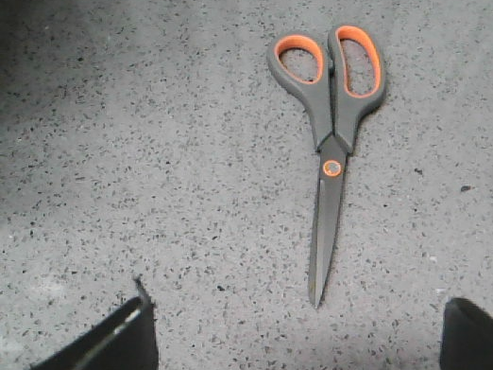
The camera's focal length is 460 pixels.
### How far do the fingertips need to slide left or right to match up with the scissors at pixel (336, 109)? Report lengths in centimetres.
2.2 cm right

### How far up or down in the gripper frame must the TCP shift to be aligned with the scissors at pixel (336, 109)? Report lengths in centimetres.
2.4 cm up

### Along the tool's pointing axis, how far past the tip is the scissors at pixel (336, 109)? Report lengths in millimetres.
192 mm

